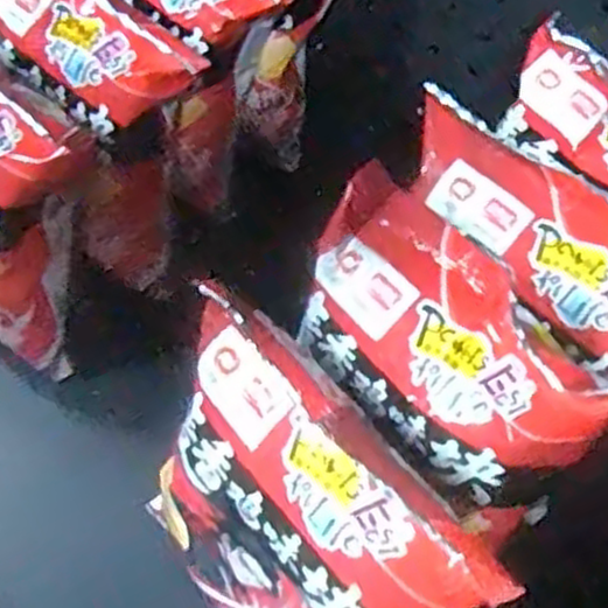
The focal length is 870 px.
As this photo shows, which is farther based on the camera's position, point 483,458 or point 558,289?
point 558,289

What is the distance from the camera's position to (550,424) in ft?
0.93

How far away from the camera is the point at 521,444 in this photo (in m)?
0.29

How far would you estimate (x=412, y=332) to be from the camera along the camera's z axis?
30.7cm

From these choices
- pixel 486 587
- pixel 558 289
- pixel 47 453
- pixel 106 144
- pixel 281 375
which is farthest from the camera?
pixel 47 453

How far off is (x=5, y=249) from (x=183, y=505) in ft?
0.43

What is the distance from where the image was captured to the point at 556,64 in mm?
366

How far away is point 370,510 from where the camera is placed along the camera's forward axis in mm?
272

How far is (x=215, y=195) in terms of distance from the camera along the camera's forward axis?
0.48 metres

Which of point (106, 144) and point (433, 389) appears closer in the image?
point (433, 389)

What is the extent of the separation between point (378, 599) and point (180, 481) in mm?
88

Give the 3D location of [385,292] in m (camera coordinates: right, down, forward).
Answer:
(0.029, -0.004, 0.312)

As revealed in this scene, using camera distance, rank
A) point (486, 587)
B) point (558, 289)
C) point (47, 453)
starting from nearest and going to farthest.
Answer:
point (486, 587), point (558, 289), point (47, 453)

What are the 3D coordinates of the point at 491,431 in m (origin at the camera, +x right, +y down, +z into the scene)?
(0.062, 0.042, 0.297)

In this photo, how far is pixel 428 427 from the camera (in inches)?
12.26

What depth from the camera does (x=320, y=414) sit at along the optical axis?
0.919ft

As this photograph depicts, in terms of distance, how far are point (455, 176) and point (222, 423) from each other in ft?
0.45

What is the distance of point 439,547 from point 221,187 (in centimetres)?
27.2

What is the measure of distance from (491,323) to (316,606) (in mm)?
111

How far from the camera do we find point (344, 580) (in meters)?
0.28

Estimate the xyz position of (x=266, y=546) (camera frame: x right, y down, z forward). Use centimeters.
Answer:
(-1.3, 8.3, 30.5)

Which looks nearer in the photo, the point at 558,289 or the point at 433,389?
the point at 433,389

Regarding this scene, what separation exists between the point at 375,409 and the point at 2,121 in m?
0.18
